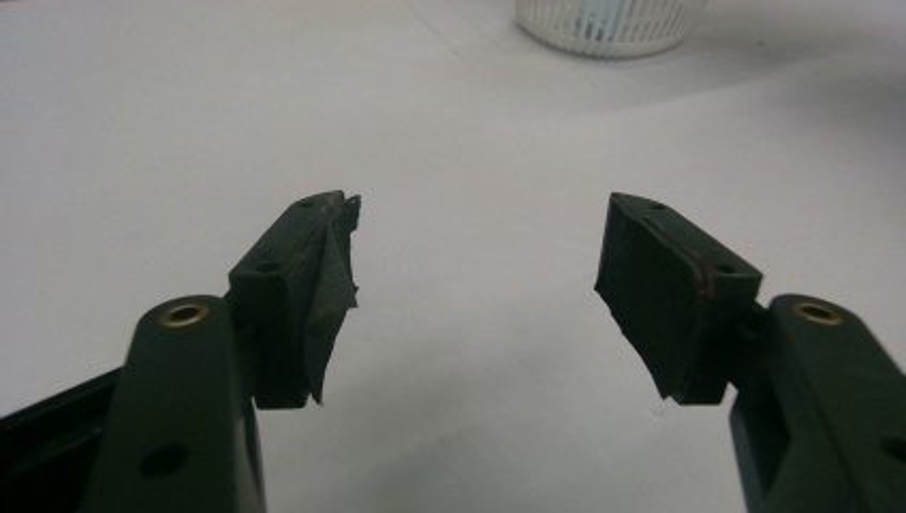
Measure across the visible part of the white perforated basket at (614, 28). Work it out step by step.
Real size ≈ 10.7 cm
Edges: (526, 28), (691, 28)
Size in pixels = 691 - 526 = 165 px
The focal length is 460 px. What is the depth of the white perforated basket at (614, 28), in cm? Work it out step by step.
Distance = focal length · real size / size in pixels = 460 · 10.7 / 165 = 29.8 cm
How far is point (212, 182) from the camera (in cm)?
19.7
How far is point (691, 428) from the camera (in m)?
0.14
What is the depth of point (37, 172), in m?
0.19
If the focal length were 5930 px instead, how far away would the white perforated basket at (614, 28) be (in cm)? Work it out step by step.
Distance = focal length · real size / size in pixels = 5930 · 10.7 / 165 = 384.6 cm
